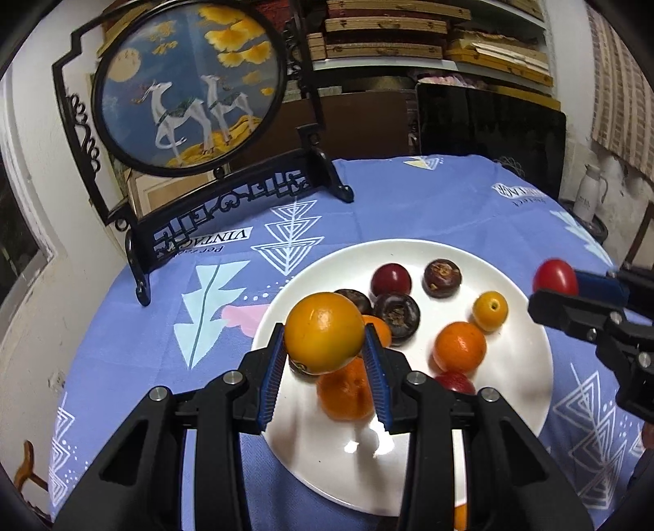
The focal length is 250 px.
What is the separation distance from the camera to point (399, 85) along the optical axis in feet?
2.954

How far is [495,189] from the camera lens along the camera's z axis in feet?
1.219

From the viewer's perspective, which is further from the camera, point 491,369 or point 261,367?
point 491,369

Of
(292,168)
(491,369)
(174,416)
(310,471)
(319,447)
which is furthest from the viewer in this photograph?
(292,168)

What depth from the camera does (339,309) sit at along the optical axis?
107mm

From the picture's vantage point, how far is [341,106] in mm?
923

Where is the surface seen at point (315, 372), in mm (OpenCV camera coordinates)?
(-3, 45, 102)

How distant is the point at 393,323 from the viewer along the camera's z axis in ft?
0.646

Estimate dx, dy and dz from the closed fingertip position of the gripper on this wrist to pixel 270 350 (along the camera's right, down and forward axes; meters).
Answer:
(-0.021, -0.002, -0.036)

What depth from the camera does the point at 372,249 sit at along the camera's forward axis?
0.269 m

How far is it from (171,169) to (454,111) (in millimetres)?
1091

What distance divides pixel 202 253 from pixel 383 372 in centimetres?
35.7

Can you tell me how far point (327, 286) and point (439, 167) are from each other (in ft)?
1.421

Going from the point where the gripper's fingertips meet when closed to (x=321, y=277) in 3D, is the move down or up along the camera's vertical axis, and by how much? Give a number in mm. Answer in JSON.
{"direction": "up", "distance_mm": 26}

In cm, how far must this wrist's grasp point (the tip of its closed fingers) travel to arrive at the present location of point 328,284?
12.7

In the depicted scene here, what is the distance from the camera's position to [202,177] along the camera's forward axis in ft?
3.407

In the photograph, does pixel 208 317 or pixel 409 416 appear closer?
pixel 409 416

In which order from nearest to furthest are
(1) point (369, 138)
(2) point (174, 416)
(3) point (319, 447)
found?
(2) point (174, 416) < (3) point (319, 447) < (1) point (369, 138)

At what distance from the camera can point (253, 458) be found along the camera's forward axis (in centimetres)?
15.1

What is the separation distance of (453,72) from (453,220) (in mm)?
1090

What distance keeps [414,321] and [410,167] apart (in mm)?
427

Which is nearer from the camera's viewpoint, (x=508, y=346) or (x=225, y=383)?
(x=225, y=383)

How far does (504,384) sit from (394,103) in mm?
1122

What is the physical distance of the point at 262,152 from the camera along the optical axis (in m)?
1.039

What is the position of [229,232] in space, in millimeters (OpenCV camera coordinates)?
(-161, -62, 407)

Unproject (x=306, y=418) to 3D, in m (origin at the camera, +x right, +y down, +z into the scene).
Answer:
(-0.013, 0.114, 0.167)

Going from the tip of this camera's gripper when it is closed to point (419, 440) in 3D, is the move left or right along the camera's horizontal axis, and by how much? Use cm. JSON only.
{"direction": "right", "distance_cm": 2.6}
